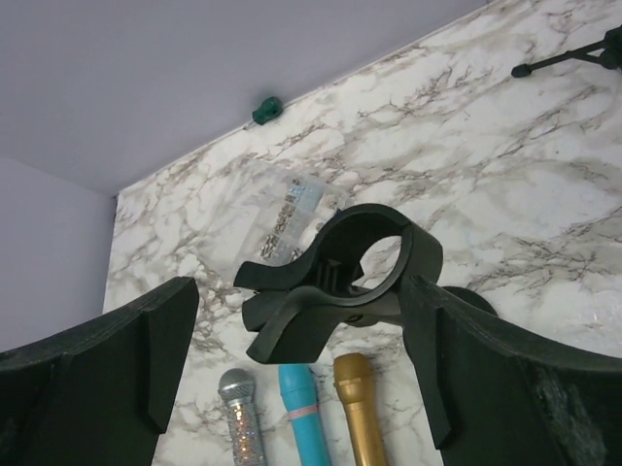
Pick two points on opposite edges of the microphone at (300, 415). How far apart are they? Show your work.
True size ≈ 3.5 cm
Edge pixels: (289, 418), (317, 412)
Size in pixels = √((317 − 289)² + (418 − 412)²) = 29 px
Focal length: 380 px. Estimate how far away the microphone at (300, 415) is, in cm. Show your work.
Depth = focal length × true size / size in pixels = 380 × 3.5 / 29 = 45.9 cm
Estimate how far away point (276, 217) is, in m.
0.626
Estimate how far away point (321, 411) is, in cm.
49.4
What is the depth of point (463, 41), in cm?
54.3
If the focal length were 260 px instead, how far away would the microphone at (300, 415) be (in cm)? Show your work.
Depth = focal length × true size / size in pixels = 260 × 3.5 / 29 = 31.4 cm
